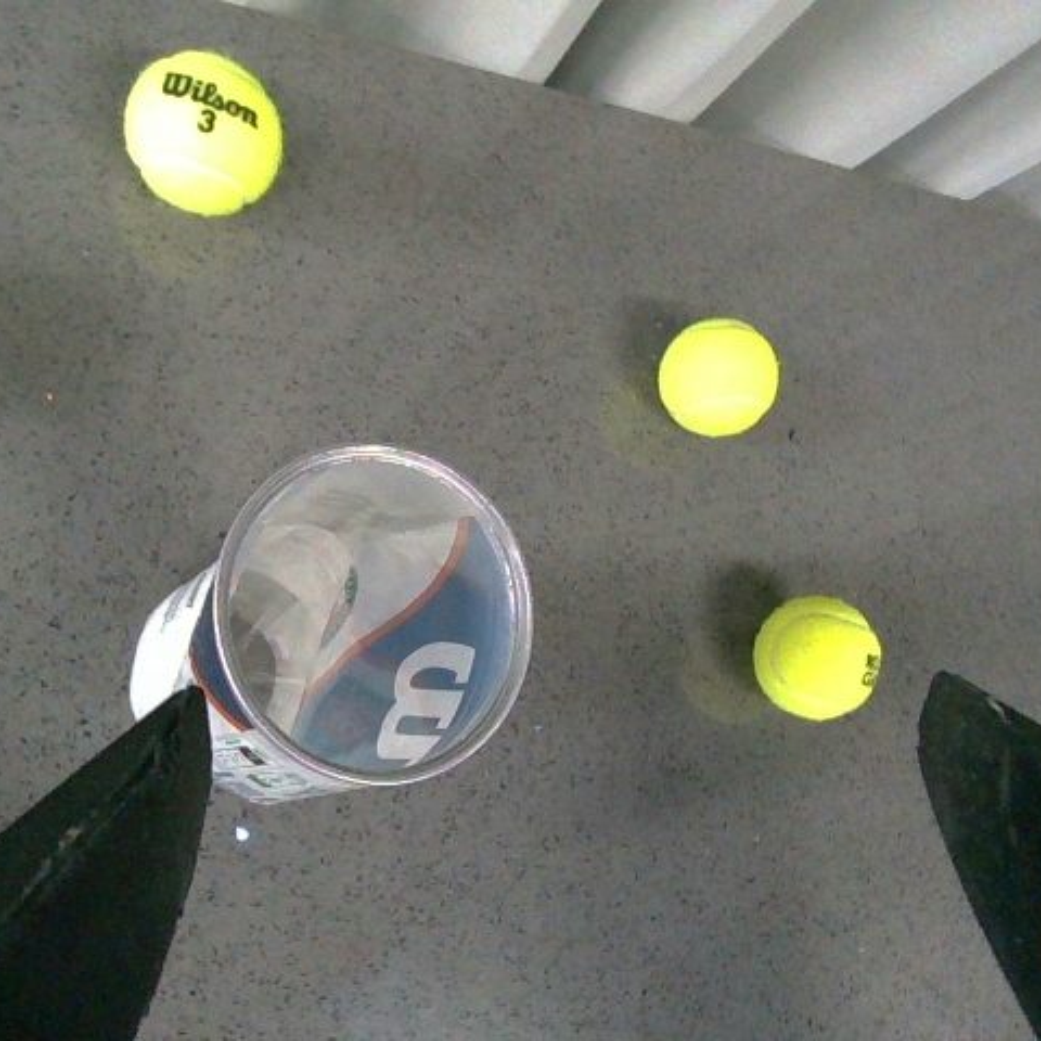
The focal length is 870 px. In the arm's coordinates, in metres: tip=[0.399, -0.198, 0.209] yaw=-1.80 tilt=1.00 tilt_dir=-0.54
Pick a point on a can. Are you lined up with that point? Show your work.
Can: at (352, 638)
Spot straight below the gripper: (309, 794)
Gap right in the image ≈ 0.010 m
Gap up in the image ≈ 0.037 m
Image right, in the arm's axes = (cos(yaw), sin(yaw)) = (cos(-1.80), sin(-1.80)) = (-0.227, -0.974)
Image up, in the arm's axes = (-sin(yaw), cos(yaw)) = (0.974, -0.227)
Move = gap right × image right + gap up × image up = 0.010 × (-0.227, -0.974) + 0.037 × (0.974, -0.227) = (0.034, -0.018) m
Target = tip + move = (0.399, -0.198) + (0.034, -0.018) = (0.433, -0.216) m
Distance to move = √(0.034² + (-0.018)²) = 0.038 m
Lined up (within 0.02 m)? 0.038 ≥ 0.02, so no
